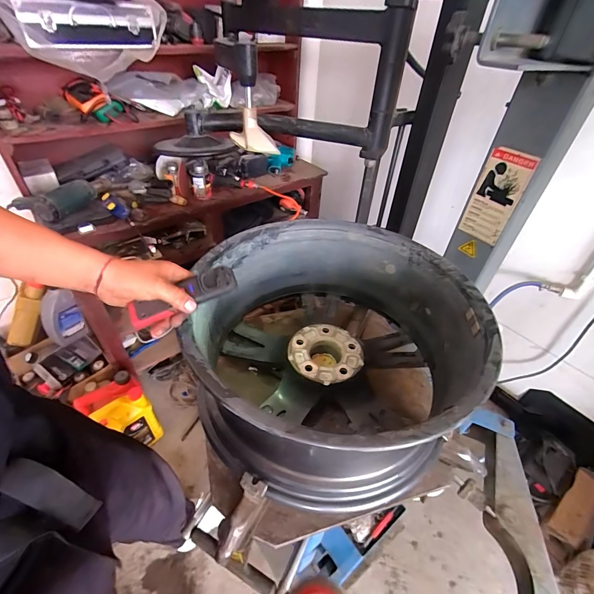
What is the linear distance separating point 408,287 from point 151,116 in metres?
1.01

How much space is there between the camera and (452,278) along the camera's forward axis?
2.020 feet

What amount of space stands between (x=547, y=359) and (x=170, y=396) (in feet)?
5.13

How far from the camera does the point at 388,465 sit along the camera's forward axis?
506 millimetres

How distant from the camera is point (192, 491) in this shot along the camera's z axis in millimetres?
1185

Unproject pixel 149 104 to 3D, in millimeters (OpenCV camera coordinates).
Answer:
(-517, -674, 1133)

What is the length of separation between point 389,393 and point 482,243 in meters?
0.46

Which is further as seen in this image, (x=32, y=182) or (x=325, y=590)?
(x=32, y=182)

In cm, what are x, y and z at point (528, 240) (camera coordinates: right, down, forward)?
(84.4, -20.6, 118.4)

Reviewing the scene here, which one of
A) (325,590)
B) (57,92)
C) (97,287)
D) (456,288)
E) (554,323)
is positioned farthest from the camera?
(554,323)

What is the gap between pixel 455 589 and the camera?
1.03 meters

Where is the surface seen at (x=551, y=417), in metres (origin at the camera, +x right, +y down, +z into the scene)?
(1.035, 0.491, 1.320)

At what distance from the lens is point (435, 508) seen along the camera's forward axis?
1.19m

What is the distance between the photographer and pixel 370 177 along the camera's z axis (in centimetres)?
97.5

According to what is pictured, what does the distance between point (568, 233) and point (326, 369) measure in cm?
104.8

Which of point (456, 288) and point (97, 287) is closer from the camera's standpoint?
point (97, 287)

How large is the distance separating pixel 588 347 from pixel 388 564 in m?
1.02

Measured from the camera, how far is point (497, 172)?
29.28 inches

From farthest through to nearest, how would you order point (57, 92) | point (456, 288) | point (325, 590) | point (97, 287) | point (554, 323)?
1. point (554, 323)
2. point (57, 92)
3. point (456, 288)
4. point (97, 287)
5. point (325, 590)

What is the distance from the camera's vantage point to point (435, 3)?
0.78m

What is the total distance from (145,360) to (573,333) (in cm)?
170.3

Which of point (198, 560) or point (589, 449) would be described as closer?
point (198, 560)

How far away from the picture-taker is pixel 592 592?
92.0 centimetres
